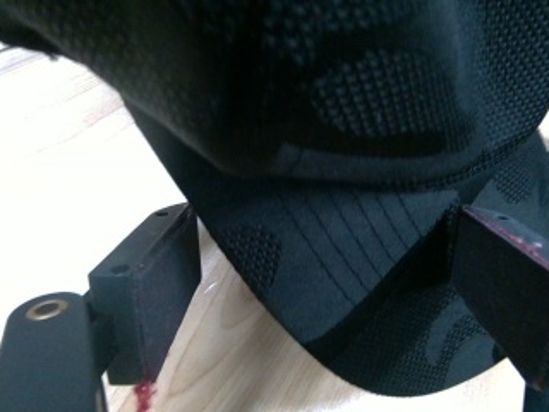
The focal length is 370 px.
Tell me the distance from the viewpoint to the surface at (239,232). 9.3 cm or so.
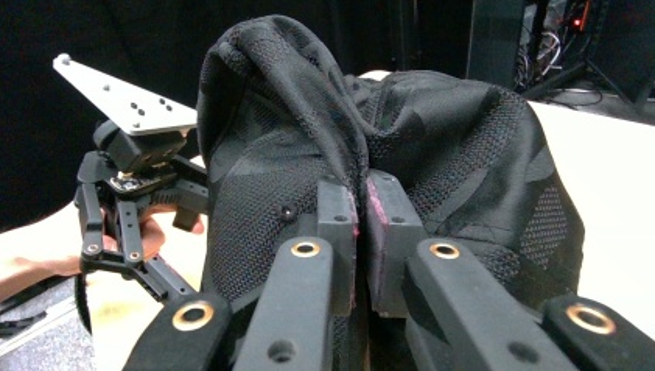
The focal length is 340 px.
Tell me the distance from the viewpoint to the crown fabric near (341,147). 9.9 cm or so.
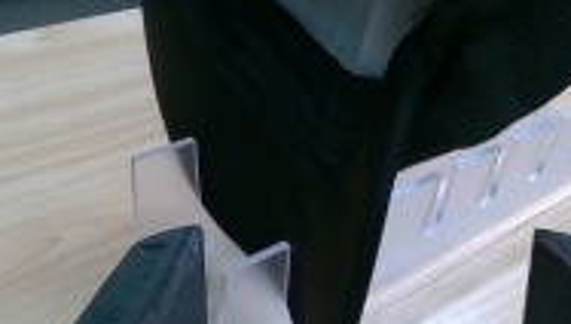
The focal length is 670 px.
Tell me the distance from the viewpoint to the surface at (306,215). 21.9 cm or so.
